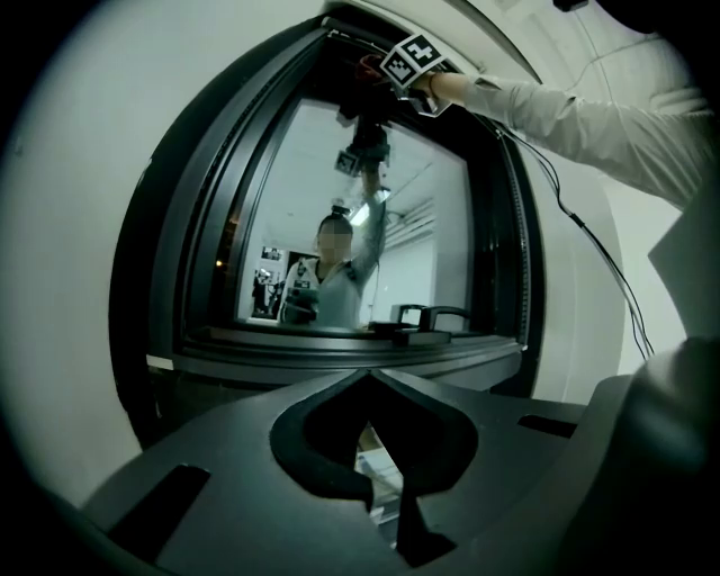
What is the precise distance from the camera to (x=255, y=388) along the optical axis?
13.7 cm

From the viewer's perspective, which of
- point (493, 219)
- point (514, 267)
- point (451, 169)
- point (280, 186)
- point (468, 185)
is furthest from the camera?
point (280, 186)

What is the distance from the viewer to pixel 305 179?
7.219ft

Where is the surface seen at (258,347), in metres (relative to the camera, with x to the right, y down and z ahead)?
(-0.112, 0.064, 0.158)

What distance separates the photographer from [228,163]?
14.5 centimetres

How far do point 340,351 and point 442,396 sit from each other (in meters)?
0.145

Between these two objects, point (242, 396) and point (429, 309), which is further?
point (429, 309)

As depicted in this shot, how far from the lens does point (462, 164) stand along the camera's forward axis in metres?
0.579

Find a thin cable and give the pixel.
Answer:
(600,245)

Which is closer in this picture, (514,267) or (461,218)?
(514,267)

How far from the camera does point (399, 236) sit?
310.3 cm

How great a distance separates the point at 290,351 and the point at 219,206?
196mm

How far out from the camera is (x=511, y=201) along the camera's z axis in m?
0.397

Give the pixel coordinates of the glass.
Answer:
(371, 225)

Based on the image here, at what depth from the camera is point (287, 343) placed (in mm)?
184

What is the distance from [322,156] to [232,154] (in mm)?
2223

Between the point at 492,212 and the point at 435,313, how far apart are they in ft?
1.562

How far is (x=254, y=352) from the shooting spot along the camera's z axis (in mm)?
149

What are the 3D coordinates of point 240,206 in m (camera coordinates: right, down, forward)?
(-0.196, -0.127, 0.220)
